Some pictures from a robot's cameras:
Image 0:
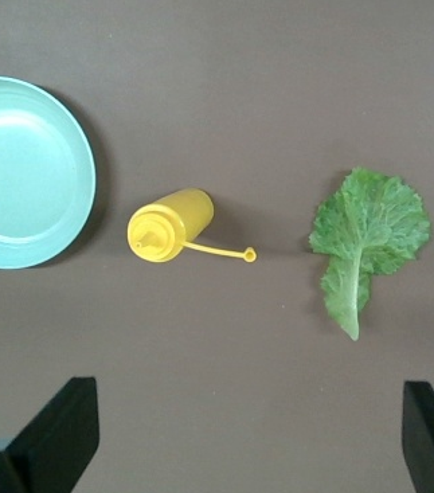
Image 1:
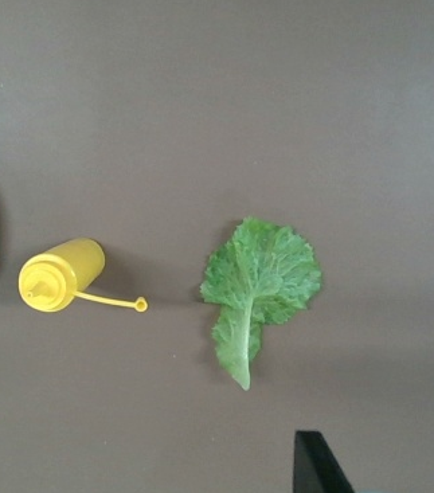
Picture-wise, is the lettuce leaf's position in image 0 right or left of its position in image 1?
right
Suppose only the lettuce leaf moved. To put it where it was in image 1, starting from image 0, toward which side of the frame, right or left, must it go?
left
